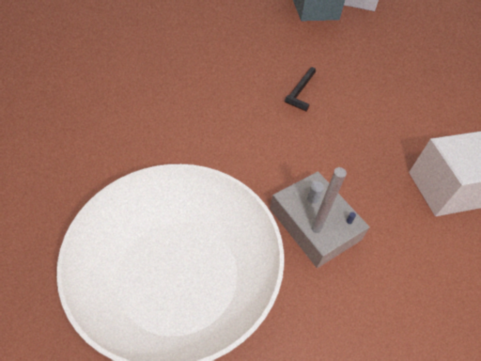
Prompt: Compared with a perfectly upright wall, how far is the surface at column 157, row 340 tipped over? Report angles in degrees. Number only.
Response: 46

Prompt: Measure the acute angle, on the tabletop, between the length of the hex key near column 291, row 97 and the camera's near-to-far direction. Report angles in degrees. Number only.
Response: 25

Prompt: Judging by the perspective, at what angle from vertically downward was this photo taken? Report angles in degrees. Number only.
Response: 37

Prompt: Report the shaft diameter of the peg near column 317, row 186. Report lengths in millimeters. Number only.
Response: 10

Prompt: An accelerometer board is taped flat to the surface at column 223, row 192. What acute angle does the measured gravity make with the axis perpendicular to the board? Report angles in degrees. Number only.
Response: 61

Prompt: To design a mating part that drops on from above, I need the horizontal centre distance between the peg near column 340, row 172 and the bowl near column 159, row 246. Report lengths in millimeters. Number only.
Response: 104

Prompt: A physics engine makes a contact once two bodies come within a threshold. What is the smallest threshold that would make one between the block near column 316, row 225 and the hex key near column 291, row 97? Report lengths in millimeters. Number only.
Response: 88

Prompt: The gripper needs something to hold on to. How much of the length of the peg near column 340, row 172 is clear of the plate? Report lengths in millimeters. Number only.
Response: 68

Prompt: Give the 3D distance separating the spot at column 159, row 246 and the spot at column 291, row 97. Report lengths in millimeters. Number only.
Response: 198

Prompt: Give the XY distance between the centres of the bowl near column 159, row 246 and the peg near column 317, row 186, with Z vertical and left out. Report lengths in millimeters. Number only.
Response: 115

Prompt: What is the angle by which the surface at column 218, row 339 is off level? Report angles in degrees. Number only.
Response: 51

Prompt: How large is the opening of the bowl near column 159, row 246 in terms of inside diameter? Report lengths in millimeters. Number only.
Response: 136

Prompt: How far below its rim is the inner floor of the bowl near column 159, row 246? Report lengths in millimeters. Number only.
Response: 37

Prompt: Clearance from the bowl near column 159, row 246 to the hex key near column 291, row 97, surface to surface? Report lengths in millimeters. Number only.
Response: 138

